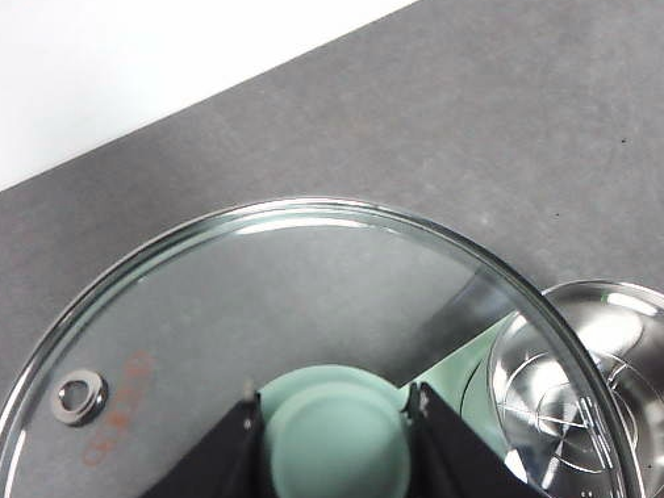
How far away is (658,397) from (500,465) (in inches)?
14.61

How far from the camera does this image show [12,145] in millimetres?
537

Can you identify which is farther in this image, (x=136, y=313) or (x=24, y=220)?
(x=24, y=220)

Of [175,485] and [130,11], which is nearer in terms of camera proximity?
[175,485]

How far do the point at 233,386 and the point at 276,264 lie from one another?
0.036m

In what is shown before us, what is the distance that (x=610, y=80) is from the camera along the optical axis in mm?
663

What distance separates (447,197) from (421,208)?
1.14 inches

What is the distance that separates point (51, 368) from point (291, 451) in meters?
0.075

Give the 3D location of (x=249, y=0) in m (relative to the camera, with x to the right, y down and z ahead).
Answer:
(-0.078, -0.234, 0.571)

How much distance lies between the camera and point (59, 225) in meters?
0.553

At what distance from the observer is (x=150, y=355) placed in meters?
0.150

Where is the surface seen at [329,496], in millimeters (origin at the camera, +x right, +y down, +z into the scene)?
(0, 41, 97)

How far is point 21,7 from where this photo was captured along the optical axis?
44.6 centimetres

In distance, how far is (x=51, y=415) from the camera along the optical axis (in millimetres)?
140

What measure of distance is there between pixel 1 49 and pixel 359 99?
335 millimetres

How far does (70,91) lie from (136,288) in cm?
44.0

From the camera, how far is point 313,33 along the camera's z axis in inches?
26.11

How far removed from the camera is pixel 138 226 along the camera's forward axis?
0.555 metres

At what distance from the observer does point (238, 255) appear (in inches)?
6.51

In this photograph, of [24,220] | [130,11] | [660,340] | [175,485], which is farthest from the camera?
[24,220]

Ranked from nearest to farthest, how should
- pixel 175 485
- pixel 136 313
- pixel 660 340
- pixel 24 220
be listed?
pixel 175 485 → pixel 136 313 → pixel 660 340 → pixel 24 220

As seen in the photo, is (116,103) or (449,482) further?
(116,103)

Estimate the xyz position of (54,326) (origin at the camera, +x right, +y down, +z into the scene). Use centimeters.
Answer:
(-6.9, 1.9, 14.8)
